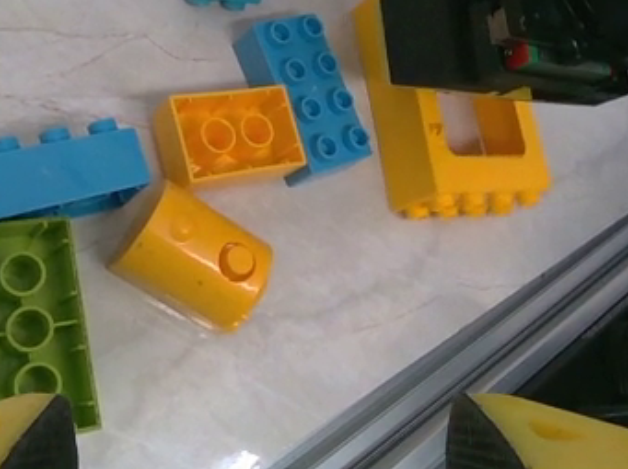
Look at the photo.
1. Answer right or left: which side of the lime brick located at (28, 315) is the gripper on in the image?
right
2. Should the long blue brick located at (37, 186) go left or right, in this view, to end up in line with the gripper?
right
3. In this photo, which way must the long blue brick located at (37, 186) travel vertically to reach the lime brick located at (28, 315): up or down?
down
